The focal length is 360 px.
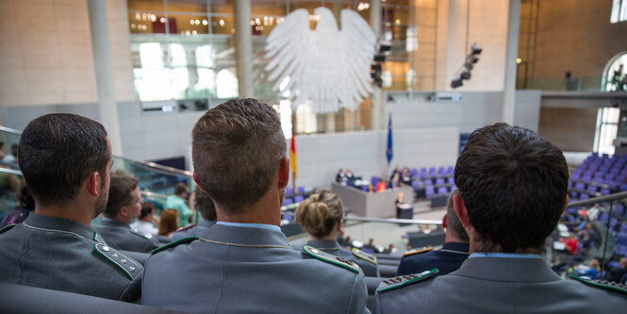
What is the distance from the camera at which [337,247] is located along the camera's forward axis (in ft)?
7.29

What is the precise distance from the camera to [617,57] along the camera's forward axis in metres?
10.4

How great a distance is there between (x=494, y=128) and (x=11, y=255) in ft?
4.37

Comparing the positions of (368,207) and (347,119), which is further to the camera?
(347,119)

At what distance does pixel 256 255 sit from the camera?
2.68ft

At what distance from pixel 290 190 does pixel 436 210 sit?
4.61 meters

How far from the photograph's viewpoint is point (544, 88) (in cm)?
1612

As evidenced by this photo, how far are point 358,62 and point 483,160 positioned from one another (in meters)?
13.6

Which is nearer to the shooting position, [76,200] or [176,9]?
[76,200]

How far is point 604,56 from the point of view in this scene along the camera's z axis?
1157 centimetres

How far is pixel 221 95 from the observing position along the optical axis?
12.9 metres

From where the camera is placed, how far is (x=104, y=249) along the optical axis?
44.2 inches

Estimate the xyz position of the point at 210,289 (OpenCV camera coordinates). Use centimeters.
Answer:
(-22, 29, 78)

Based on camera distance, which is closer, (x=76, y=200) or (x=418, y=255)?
(x=76, y=200)

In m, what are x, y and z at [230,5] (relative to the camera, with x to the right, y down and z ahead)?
(-2.89, -5.28, 12.62)

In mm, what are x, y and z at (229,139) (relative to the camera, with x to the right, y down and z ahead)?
(-193, -41, 833)

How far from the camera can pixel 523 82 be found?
17328 millimetres

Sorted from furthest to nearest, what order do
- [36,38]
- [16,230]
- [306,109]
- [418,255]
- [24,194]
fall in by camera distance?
[306,109], [36,38], [24,194], [418,255], [16,230]

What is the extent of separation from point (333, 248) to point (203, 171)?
1.47m

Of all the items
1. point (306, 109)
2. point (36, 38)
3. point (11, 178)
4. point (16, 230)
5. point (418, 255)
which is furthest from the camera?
point (306, 109)

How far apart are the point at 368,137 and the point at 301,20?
4.93 m

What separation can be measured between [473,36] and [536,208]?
17.4 metres

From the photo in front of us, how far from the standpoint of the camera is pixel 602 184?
1005 centimetres
